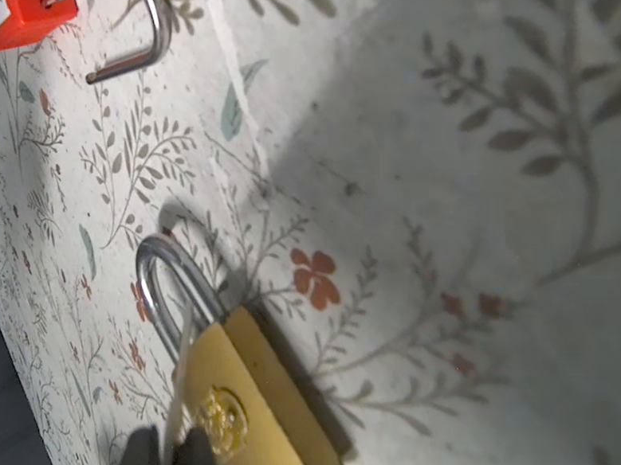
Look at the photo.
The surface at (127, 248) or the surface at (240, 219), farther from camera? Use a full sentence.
Measured from the camera, the farther of the surface at (127, 248) and the surface at (240, 219) is the surface at (127, 248).

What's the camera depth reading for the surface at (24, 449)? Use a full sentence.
The photo places the surface at (24, 449) at a depth of 59.0 cm.

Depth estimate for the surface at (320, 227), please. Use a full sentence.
The photo places the surface at (320, 227) at a depth of 11.2 cm.

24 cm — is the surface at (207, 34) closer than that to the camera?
Yes.

